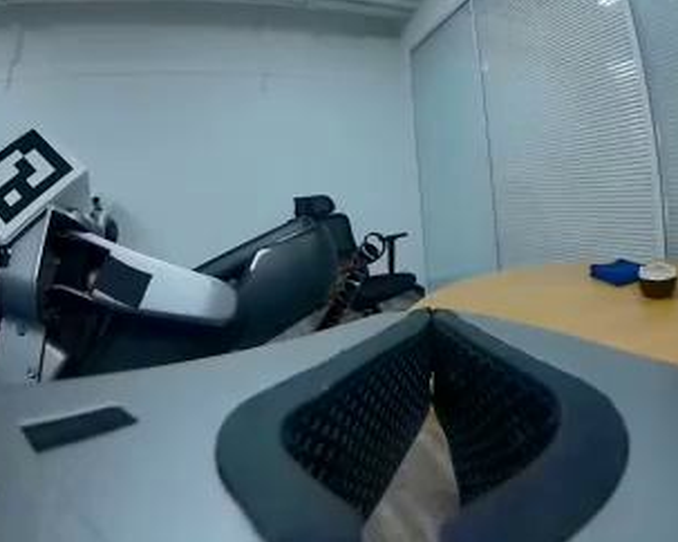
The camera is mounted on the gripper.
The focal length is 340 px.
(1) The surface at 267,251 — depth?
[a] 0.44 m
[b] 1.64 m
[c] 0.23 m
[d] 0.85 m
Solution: [c]
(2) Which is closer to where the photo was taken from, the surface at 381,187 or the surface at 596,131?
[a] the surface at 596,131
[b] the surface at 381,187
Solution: [a]
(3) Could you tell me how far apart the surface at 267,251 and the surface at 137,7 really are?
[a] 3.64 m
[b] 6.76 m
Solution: [a]
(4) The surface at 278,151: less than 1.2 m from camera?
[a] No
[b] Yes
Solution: [a]
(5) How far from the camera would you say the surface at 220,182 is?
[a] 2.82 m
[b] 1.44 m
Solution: [a]
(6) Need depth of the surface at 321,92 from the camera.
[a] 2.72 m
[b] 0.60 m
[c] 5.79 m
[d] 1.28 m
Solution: [a]
